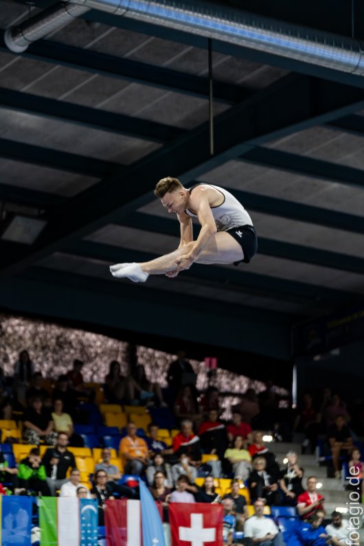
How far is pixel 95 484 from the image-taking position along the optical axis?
14.3 meters

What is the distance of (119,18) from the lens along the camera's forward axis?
10.7 meters

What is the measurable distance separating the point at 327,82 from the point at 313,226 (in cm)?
564

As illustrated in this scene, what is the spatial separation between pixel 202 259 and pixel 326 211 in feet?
31.4

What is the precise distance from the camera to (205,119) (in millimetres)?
14453

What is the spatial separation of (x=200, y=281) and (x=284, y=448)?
3.65m

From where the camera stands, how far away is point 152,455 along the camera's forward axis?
1608cm

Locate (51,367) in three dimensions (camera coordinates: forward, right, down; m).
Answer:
(20.75, -2.59, 1.88)

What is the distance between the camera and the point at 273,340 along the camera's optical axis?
2286 centimetres

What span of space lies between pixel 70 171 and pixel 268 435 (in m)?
6.59

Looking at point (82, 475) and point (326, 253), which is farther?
point (326, 253)

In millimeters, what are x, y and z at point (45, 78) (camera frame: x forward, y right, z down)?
(13391, -1741, -2481)

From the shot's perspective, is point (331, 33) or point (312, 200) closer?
point (331, 33)

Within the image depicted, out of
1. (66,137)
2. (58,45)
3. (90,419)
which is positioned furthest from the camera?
(90,419)

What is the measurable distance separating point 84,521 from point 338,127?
20.0 ft

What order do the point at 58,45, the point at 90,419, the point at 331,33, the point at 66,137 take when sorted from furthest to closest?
1. the point at 90,419
2. the point at 66,137
3. the point at 58,45
4. the point at 331,33

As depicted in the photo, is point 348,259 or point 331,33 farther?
point 348,259

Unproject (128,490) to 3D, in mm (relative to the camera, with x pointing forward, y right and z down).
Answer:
(13953, -717, 2887)

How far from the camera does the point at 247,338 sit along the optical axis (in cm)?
2253

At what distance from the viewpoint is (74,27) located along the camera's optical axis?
12383mm

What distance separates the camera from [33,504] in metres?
12.7

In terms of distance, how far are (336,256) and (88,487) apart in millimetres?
7241

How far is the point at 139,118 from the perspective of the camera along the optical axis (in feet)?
47.9
